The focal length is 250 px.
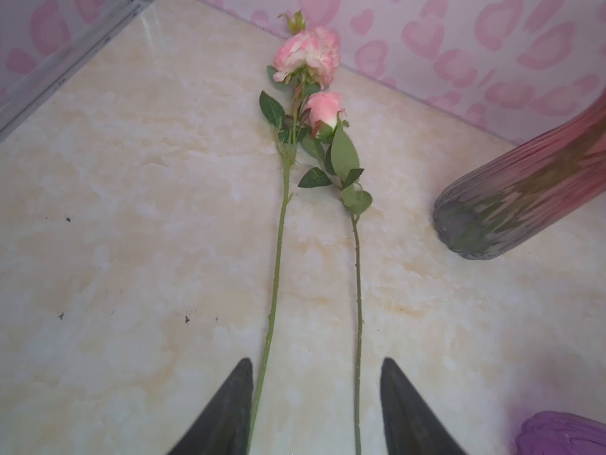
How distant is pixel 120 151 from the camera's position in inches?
11.38

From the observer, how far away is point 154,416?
207mm

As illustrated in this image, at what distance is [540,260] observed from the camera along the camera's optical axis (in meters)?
0.359

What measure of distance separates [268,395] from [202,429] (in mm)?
187

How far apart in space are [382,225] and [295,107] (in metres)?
0.184

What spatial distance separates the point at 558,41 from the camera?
0.352 meters

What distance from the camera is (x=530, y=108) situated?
0.431 meters

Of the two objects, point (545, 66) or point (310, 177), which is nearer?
point (310, 177)

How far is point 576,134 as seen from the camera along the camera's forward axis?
0.205 meters

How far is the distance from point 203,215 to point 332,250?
148mm

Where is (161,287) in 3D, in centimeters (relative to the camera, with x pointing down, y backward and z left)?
(5.2, -24.5, 13.1)

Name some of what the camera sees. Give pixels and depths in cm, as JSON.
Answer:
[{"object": "pink rosebud", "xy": [324, 110], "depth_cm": 32.8}, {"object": "pink carnation", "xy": [309, 51], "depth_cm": 32.0}, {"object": "red-and-grey vase", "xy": [550, 177], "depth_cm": 22.2}]

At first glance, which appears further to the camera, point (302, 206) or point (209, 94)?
point (209, 94)

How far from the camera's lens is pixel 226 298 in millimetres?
252

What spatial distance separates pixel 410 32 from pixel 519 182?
0.966 ft

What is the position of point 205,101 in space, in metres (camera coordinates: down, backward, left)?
(-0.156, -0.342, 0.128)

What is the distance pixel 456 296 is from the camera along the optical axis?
30.5 centimetres

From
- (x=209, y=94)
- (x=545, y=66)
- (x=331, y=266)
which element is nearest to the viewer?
(x=331, y=266)
